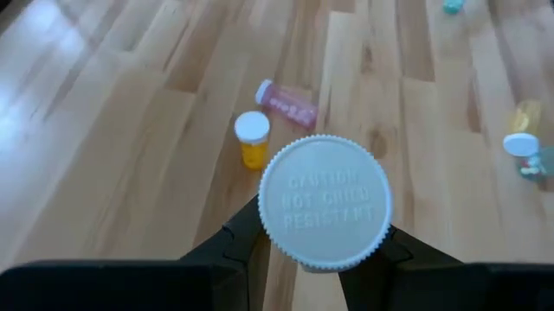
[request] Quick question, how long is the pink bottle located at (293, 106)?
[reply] Approx. 66mm.
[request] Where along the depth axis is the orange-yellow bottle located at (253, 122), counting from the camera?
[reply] Approx. 220mm.
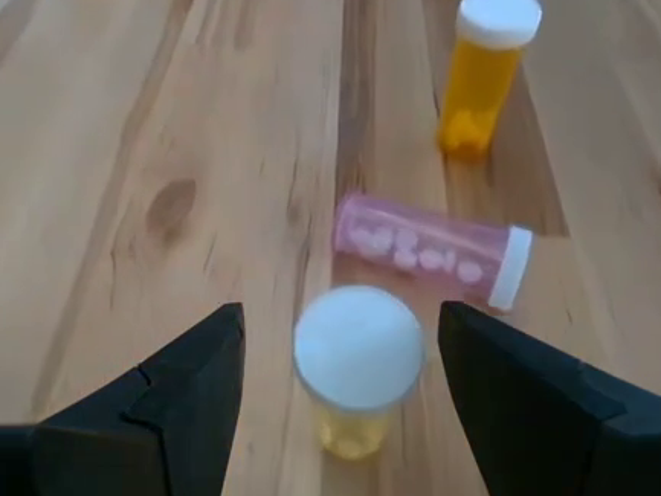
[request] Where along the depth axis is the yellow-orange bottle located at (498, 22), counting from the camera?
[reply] Approx. 157mm.
